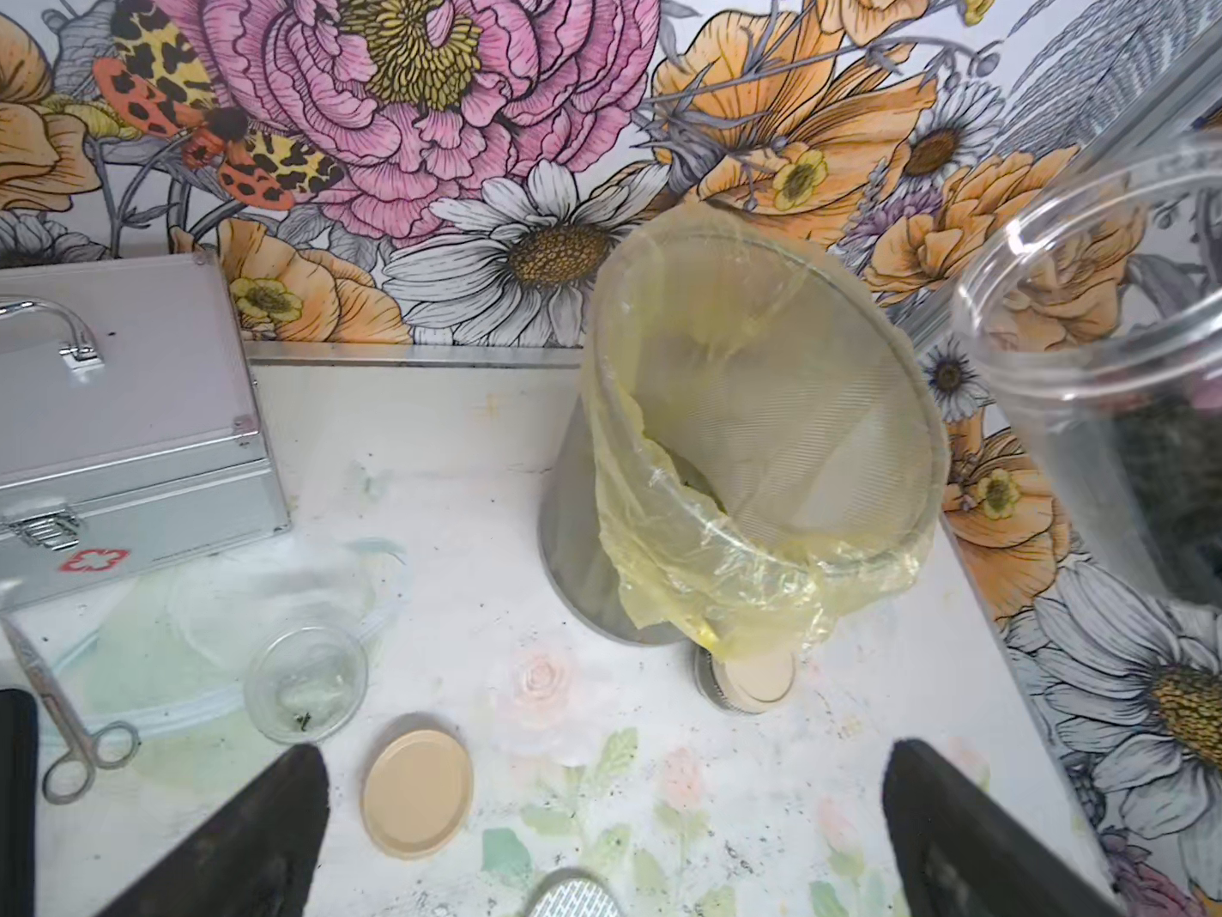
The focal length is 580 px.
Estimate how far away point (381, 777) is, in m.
0.429
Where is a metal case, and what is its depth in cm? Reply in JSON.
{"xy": [23, 466], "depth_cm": 33.2}
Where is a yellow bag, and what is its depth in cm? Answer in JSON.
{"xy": [755, 398], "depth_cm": 55.0}
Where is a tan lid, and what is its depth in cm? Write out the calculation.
Position in the image: (418, 785)
Edge pixels: (363, 793), (471, 793)
Apparent span = 471 − 363 = 108 px
Real span ≈ 7.7 cm
Distance from the camera = focal length × real span ÷ apparent span = 580 × 7.7 ÷ 108 = 41.4 cm
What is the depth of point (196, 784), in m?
0.407
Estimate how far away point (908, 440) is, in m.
0.429
